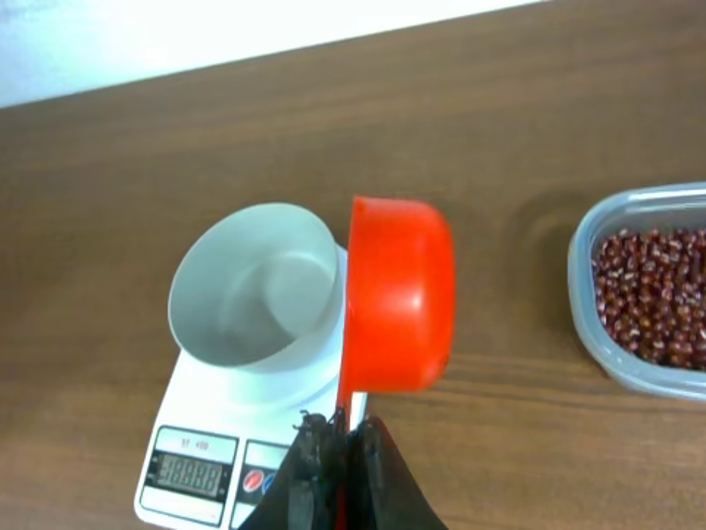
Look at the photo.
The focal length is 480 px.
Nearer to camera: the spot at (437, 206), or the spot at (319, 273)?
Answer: The spot at (319, 273)
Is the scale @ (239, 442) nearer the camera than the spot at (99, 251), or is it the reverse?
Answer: The scale @ (239, 442)
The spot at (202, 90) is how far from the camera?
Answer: Roughly 0.600 metres
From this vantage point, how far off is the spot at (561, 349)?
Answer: Roughly 0.311 metres
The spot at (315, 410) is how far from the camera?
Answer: Roughly 0.316 metres
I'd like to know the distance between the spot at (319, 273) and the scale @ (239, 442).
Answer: Roughly 0.128 metres
